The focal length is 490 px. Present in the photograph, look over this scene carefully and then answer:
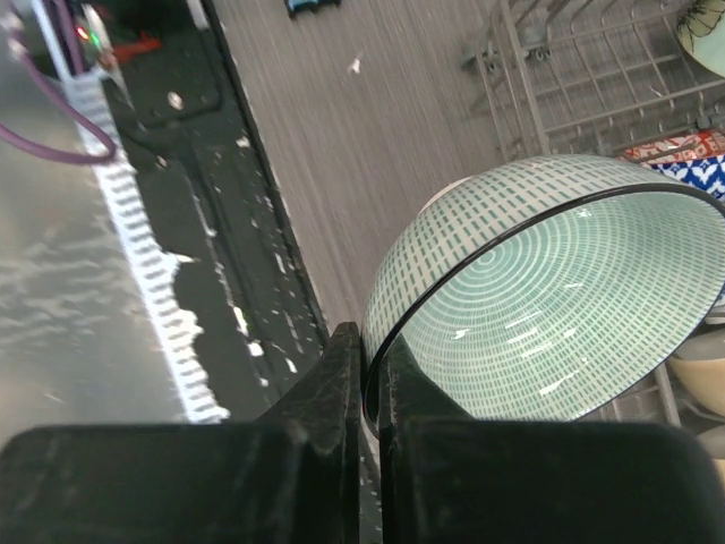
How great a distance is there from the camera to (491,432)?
33mm

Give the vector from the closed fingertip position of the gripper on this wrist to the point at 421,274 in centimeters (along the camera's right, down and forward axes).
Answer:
(1.0, -1.9, -4.0)

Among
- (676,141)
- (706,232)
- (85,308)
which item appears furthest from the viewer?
(85,308)

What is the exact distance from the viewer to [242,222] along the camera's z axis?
0.427m

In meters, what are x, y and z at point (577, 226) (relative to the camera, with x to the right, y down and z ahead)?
(0.071, -0.015, 0.159)

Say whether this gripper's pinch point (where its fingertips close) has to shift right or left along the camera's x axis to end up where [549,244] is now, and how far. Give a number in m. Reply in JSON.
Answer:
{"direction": "right", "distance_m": 0.062}

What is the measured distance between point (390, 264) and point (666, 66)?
48.2 cm

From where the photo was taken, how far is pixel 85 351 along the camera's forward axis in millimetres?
415

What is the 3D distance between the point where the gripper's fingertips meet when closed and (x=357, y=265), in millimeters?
290

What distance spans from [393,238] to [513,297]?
10.46 inches

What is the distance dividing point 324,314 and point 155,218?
0.164 meters

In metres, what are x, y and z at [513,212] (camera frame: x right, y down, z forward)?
(0.032, -0.013, 0.104)

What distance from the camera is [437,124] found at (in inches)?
17.41

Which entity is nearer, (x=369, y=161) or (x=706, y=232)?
(x=706, y=232)

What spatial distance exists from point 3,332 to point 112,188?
0.146 metres

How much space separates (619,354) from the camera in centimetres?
16.9

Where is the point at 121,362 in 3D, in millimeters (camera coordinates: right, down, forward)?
(-202, 76, 417)

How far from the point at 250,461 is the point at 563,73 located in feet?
1.653

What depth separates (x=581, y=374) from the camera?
0.175 metres

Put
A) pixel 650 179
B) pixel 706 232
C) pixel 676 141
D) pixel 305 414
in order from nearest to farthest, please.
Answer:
pixel 305 414
pixel 650 179
pixel 706 232
pixel 676 141

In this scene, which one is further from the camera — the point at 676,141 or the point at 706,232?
the point at 676,141

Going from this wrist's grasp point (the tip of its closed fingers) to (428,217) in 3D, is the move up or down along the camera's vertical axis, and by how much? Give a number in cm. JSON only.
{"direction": "up", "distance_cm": 3.4}

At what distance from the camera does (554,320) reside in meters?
0.180

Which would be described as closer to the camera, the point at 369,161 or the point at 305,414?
the point at 305,414

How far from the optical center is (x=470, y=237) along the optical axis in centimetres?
10.5

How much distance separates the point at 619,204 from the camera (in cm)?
14.4

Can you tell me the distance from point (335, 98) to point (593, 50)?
248 millimetres
